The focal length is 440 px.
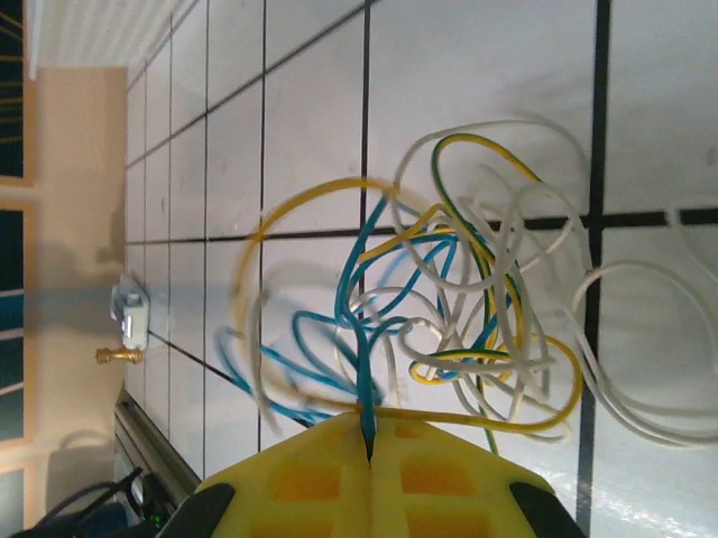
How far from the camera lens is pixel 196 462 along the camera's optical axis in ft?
1.224

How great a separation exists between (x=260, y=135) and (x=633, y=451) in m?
0.246

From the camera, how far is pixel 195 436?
0.375 metres

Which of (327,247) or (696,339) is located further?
(327,247)

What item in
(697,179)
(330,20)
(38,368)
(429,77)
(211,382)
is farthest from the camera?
(38,368)

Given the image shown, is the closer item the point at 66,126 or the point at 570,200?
the point at 570,200

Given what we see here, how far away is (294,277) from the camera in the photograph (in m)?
0.243

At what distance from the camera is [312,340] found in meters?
0.230

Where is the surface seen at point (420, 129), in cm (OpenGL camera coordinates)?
(2.3, 5.5, -16.9)

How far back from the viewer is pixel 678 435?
0.104 metres

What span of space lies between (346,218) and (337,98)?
58mm

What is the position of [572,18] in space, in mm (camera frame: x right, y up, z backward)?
(60, 71, -122)

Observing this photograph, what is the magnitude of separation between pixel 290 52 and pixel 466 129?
0.463 feet

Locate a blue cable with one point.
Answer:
(361, 336)

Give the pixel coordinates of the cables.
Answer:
[471, 303]

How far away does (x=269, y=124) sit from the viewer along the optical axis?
0.264m

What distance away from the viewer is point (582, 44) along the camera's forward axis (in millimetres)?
120

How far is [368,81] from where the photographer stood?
19.3 cm

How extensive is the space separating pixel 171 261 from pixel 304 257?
24.6 cm
